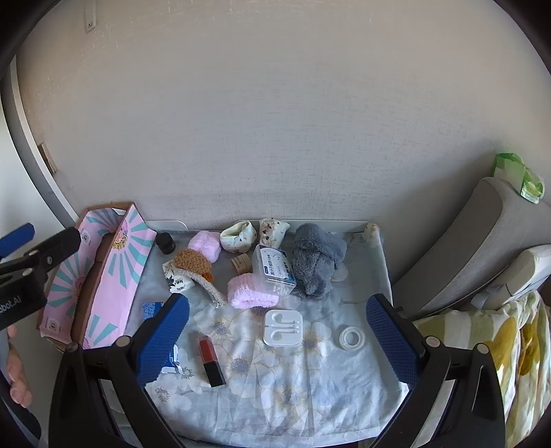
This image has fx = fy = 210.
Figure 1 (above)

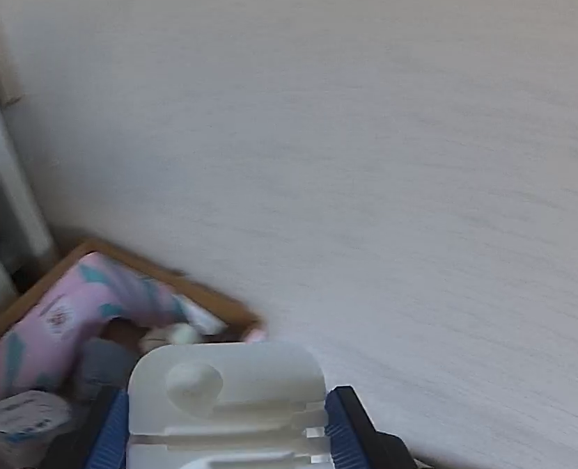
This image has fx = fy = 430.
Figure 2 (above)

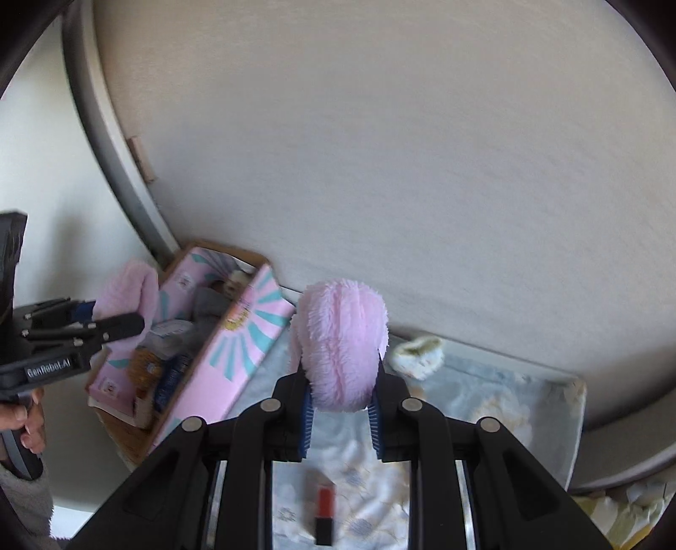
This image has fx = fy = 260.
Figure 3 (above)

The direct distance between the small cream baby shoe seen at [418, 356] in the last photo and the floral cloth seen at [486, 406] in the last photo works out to 12.0 cm.
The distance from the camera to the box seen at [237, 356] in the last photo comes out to 29.8 cm.
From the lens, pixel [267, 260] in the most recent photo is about 33.7 cm away.
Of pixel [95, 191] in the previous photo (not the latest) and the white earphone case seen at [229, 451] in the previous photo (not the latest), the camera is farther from pixel [95, 191] in the previous photo (not the latest).
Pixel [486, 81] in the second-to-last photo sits 14.3 cm from the camera.
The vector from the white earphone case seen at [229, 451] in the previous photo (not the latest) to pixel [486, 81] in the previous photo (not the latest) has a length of 15.5 cm.
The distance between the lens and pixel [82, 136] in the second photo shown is 27.2 cm.
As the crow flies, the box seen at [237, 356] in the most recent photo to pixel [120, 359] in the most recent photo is 20.0 cm.
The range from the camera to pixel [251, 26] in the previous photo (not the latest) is 17.3 cm.
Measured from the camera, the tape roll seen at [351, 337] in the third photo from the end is 27.7 cm away.
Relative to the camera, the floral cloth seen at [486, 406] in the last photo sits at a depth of 26.2 cm.
